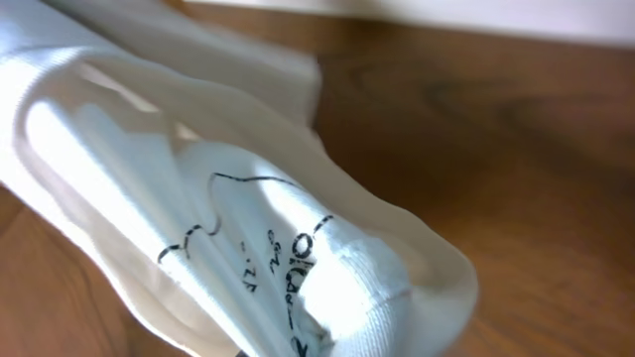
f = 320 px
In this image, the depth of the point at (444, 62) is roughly 0.41 m.
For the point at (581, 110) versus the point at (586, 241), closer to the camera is the point at (586, 241).
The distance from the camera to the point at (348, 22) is 0.51 m.
